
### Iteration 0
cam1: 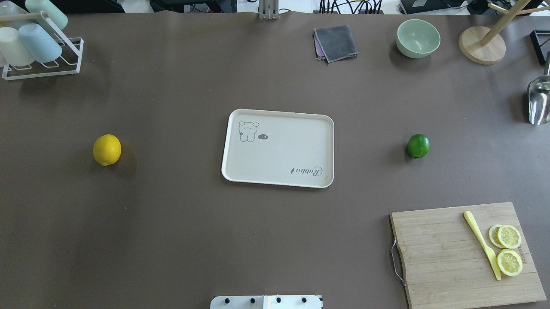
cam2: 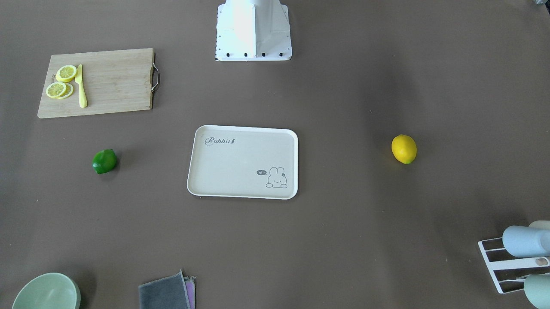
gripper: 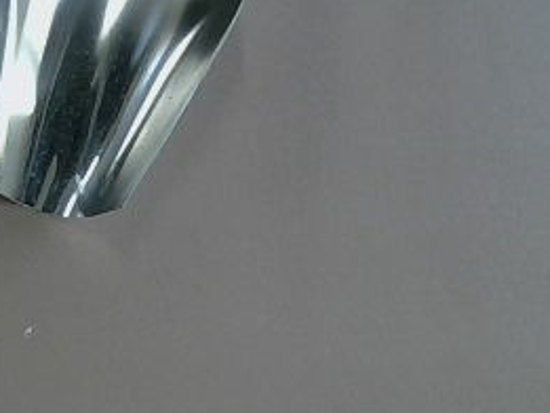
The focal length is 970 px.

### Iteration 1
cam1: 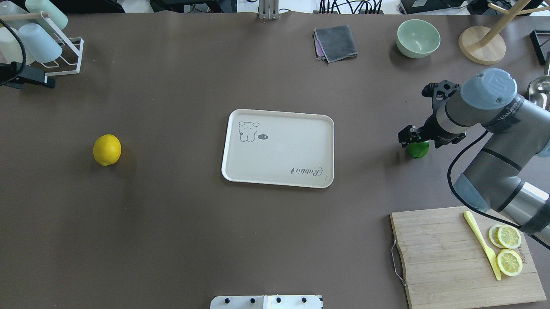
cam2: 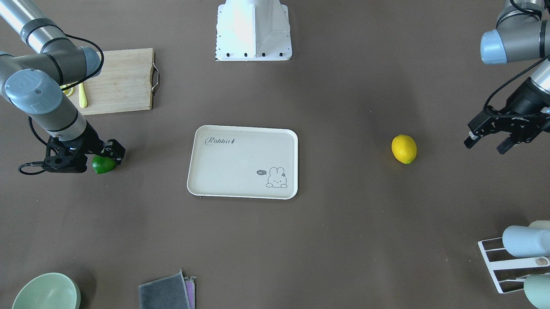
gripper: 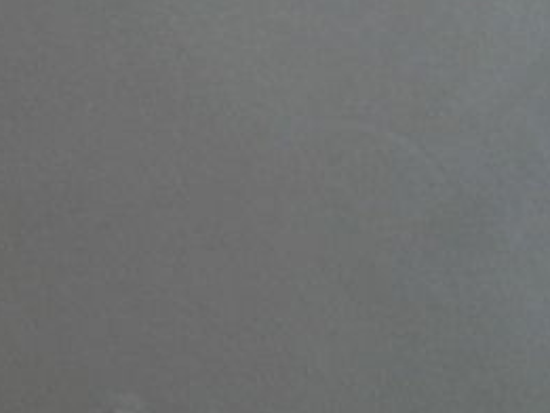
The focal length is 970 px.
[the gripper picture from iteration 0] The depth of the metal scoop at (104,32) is 0.36 meters.
